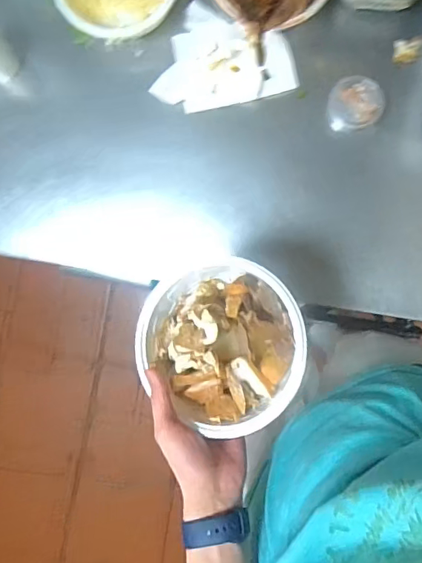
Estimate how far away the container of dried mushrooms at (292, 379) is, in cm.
47.5
